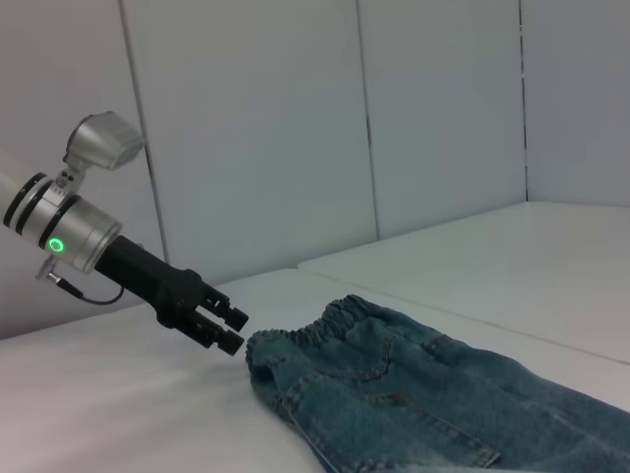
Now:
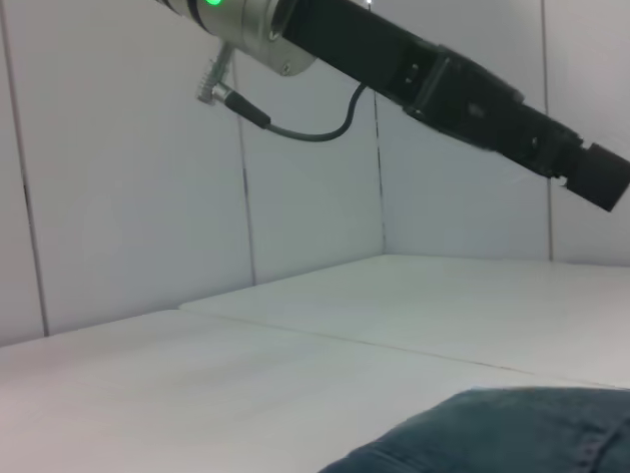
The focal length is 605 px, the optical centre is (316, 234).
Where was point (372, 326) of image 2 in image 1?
[501, 302]
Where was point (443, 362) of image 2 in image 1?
[582, 361]
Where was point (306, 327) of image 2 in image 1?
[426, 300]
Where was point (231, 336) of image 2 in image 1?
hidden
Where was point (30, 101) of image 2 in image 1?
[146, 62]
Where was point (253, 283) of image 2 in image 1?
[377, 238]
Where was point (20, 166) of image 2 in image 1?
[140, 130]
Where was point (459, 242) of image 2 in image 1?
[616, 191]
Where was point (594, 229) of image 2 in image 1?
out of view
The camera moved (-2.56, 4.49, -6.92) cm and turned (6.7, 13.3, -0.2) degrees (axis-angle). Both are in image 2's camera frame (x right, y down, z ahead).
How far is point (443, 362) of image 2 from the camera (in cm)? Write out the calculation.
Match in image 1: (582, 361)
Lens distortion: small
Without the rotation = (582, 361) rotated by (-6.7, -13.3, 0.2) degrees = (432, 426)
Shift in y = 426 − 362 = 64 px
Pixels from centre = 426 − 234 = 192 px
Depth = (focal length × move down − pixels from centre × move ahead) ÷ shift = (605 × 4.49 − 192 × (-6.92)) ÷ 64 = (2716.45 − (-1328.64)) ÷ 64 = 4045.09 ÷ 64 = 63.2 cm
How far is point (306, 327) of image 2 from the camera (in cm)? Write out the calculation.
Match in image 1: (426, 300)
Lens distortion: small
Without the rotation = (426, 300) rotated by (-6.7, -13.3, 0.2) degrees = (285, 372)
Shift in y = 372 − 327 = 45 px
Pixels from centre = 372 − 234 = 138 px
Depth = (focal length × move down − pixels from centre × move ahead) ÷ shift = (605 × 4.49 − 138 × (-6.92)) ÷ 45 = (2716.45 − (-954.96)) ÷ 45 = 3671.41 ÷ 45 = 81.6 cm
